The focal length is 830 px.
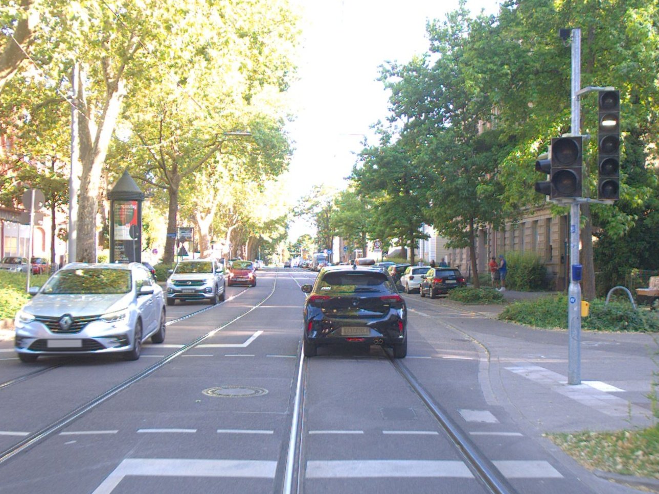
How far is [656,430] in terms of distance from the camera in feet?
22.1

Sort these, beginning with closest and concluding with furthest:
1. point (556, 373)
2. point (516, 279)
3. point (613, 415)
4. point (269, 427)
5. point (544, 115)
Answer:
point (269, 427) < point (613, 415) < point (556, 373) < point (544, 115) < point (516, 279)

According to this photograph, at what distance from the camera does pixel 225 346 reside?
1441cm

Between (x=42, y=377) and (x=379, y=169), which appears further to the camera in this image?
(x=379, y=169)

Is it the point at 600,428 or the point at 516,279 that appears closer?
the point at 600,428

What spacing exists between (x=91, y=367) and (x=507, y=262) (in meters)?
33.7

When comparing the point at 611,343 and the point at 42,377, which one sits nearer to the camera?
the point at 42,377

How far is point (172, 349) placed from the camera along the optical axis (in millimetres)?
14258

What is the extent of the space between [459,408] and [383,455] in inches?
92.1

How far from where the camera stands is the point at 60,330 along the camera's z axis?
12.3 metres

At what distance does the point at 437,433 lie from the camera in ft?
24.1

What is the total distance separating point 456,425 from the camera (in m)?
7.91

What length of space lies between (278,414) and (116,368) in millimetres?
4165

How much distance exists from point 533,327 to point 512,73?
6609 millimetres

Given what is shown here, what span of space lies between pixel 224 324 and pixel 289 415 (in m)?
11.6

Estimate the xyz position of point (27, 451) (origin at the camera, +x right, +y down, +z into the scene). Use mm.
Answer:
(-2402, 1556, 6546)

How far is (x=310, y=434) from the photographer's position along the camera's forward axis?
7.48 metres

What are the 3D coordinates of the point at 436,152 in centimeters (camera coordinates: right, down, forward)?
(413, -348, 3199)

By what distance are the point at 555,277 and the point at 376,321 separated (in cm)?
3021

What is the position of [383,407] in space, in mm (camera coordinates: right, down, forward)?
(567, 1609, 8654)

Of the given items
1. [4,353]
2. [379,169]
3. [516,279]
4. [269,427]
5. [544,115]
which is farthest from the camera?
[379,169]

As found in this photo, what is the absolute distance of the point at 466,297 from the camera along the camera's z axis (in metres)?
33.5

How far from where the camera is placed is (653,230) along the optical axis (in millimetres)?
32450
